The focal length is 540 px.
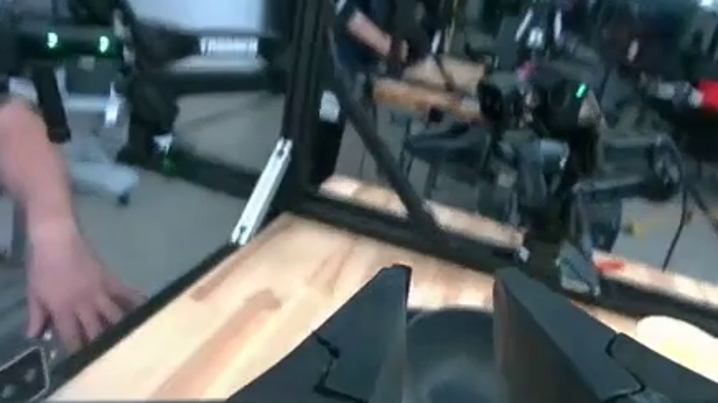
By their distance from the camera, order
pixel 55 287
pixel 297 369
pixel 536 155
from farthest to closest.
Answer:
pixel 55 287, pixel 536 155, pixel 297 369

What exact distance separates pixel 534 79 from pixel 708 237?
2.886 m

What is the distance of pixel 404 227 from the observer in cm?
75.3

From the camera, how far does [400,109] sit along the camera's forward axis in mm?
1652

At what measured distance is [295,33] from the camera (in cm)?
69.2

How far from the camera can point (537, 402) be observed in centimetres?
7.8

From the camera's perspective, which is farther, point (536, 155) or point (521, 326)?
point (536, 155)

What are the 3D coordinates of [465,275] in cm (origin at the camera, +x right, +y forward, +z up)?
(14.0, 69.1, -9.7)

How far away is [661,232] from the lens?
8.952 ft

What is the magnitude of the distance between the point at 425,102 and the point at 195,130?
0.923 meters

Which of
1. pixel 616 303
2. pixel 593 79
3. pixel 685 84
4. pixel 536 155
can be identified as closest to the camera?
pixel 536 155

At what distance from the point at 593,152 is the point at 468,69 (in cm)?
162.0

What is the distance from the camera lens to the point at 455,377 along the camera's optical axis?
1.492 ft

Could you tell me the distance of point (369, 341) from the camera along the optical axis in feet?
0.240

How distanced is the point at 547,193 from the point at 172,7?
287.6cm

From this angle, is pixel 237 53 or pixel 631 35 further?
pixel 631 35

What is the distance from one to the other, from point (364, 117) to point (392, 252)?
184 millimetres

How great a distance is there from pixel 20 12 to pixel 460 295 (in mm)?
681

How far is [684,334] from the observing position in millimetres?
471

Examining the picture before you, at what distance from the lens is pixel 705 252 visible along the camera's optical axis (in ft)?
8.596

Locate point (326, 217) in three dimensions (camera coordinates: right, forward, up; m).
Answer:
(-0.043, 0.764, -0.023)

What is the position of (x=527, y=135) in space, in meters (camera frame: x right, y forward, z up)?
(0.181, 0.560, 0.070)

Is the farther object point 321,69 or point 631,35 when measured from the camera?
point 631,35
